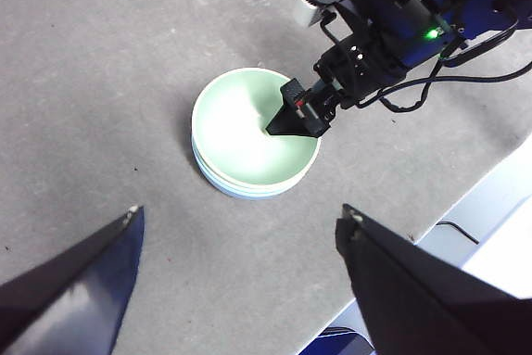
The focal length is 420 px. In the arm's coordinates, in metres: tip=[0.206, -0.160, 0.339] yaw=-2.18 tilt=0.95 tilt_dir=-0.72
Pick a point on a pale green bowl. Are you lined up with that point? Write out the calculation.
Pale green bowl: pixel (238, 104)
Where the gripper would land if lowered straight down: below the image
Gap right in the image ≈ 0.037 m
Gap up in the image ≈ 0.265 m
Image right, in the arm's axes = (cos(yaw), sin(yaw)) = (cos(-2.18), sin(-2.18)) = (-0.572, -0.820)
Image up, in the arm's axes = (-sin(yaw), cos(yaw)) = (0.820, -0.572)
Move = gap right * image right + gap up * image up = 0.037 * (-0.572, -0.820) + 0.265 * (0.820, -0.572) = (0.196, -0.182) m
Goal = tip + move = (0.206, -0.160) + (0.196, -0.182) = (0.402, -0.342) m
Distance to move = sqrt(0.196^2 + (-0.182)^2) = 0.267 m
Lined up (within 0.02 m)? 0.267 >= 0.02, so no
